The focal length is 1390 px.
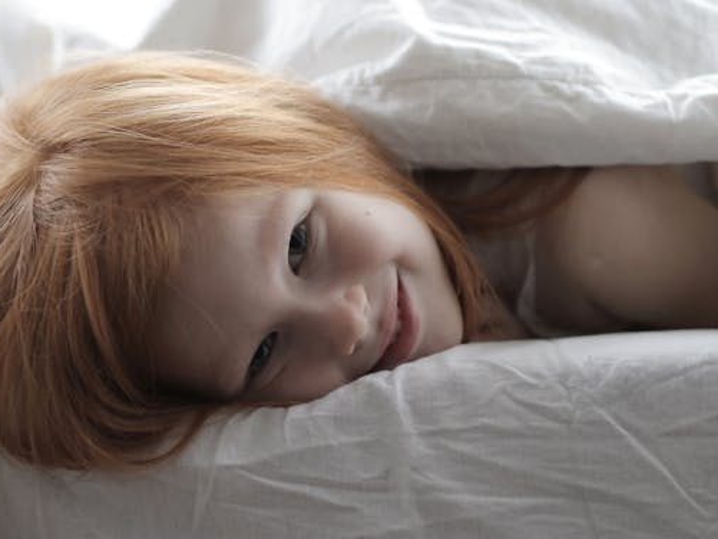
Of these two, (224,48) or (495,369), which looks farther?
(224,48)

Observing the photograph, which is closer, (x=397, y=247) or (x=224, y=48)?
(x=397, y=247)

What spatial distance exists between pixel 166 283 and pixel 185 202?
0.14 ft

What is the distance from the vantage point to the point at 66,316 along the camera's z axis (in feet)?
2.33

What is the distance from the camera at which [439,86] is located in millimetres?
776

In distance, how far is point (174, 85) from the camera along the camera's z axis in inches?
31.3

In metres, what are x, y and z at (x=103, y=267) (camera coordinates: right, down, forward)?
(-0.13, 0.00, 0.72)

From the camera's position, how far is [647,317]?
2.78ft

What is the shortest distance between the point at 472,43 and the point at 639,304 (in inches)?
7.4

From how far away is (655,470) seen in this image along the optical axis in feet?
1.95

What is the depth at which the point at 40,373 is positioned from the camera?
0.68 meters

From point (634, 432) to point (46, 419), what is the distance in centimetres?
27

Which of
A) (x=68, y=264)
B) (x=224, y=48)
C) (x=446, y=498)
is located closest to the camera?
(x=446, y=498)

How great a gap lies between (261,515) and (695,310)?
34 centimetres

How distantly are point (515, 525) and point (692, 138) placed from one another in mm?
267

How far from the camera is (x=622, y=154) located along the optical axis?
77 cm

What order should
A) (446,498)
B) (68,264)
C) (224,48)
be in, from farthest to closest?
(224,48) → (68,264) → (446,498)

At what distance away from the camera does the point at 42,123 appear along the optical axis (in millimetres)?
789

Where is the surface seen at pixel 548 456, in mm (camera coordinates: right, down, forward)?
(82, 81, 607)

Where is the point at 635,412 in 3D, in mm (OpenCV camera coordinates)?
(119, 61, 606)

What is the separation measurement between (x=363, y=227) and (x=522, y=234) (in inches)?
5.7

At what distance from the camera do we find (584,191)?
2.70 ft

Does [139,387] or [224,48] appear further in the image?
[224,48]
